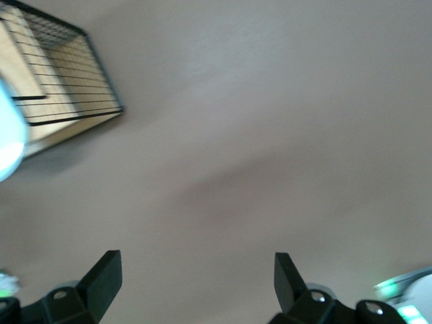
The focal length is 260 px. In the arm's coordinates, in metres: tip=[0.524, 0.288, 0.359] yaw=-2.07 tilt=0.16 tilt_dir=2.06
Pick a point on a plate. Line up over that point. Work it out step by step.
Plate: pixel (7, 144)
Going straight down, the gripper lands at: (226, 147)
Gap right in the image ≈ -0.302 m
Gap up in the image ≈ 0.036 m
Image right, in the arm's axes = (cos(yaw), sin(yaw)) = (cos(-2.07), sin(-2.07)) = (-0.479, -0.878)
Image up, in the arm's axes = (-sin(yaw), cos(yaw)) = (0.878, -0.479)
Move = gap right × image right + gap up × image up = -0.302 × (-0.479, -0.878) + 0.036 × (0.878, -0.479) = (0.176, 0.248) m
Target = tip + move = (0.524, 0.288) + (0.176, 0.248) = (0.700, 0.536) m
Length of the move = √(0.176² + 0.248²) = 0.304 m
Already lined up (within 0.02 m)? 0.304 ≥ 0.02, so no
